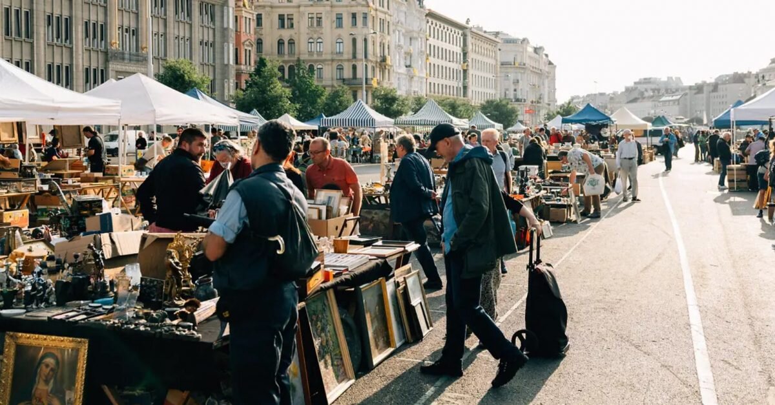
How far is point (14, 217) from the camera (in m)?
12.133
